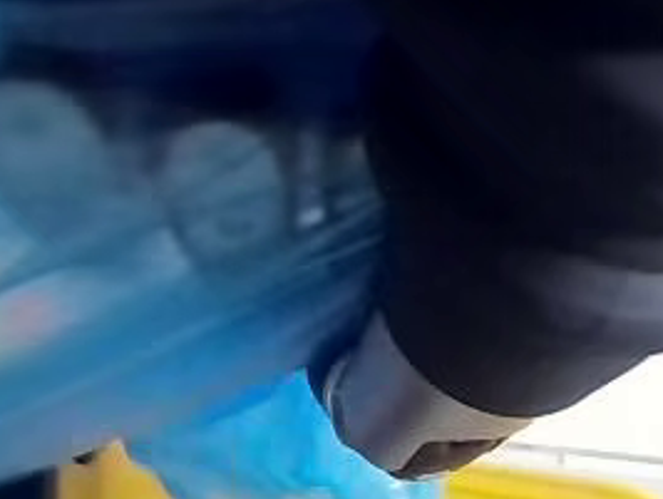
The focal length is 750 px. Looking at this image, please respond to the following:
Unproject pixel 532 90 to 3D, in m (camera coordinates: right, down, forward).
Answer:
(0.021, -0.016, 0.078)

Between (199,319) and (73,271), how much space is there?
0.02m

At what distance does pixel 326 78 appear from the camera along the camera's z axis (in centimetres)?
13.1

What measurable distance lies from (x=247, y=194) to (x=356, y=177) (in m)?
0.02

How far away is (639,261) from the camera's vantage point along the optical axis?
0.09 metres

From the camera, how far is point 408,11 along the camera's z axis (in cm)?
9.8

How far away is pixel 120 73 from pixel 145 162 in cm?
1.7

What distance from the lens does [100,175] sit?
0.14m

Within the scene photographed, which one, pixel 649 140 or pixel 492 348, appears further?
pixel 492 348

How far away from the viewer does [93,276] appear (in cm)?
14.0

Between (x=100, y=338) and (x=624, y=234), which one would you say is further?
(x=100, y=338)

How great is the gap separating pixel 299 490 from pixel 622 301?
0.10 m

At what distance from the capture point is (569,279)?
93mm

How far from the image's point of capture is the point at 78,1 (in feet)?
0.45

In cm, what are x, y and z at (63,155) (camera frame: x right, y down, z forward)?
(-4.5, -1.5, 13.4)

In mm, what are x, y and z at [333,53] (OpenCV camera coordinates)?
(1, -33, 132)

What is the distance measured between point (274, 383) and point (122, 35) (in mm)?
71

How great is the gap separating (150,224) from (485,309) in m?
0.07

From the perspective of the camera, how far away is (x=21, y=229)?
13.6 centimetres

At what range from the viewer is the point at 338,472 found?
17.2 centimetres
